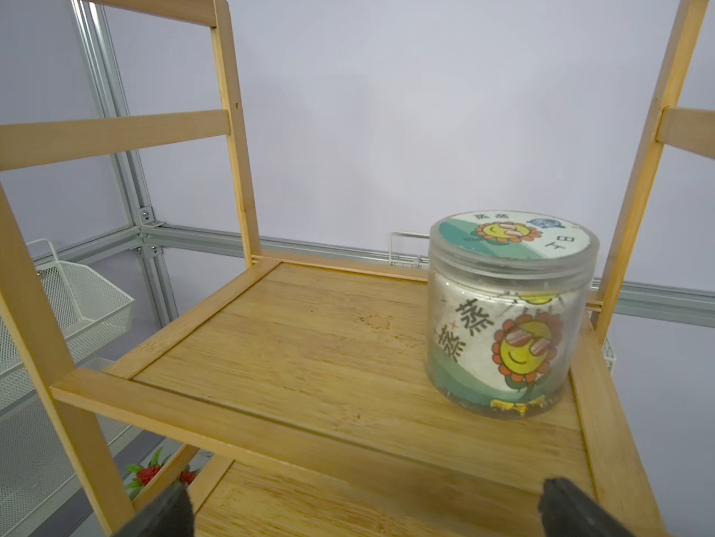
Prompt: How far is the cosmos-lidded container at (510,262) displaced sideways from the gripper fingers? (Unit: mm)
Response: 64 millimetres right.

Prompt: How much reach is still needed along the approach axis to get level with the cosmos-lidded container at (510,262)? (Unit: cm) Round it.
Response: About 9 centimetres along the axis.

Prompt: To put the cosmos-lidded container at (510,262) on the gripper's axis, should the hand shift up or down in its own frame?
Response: It's up in the gripper's frame.

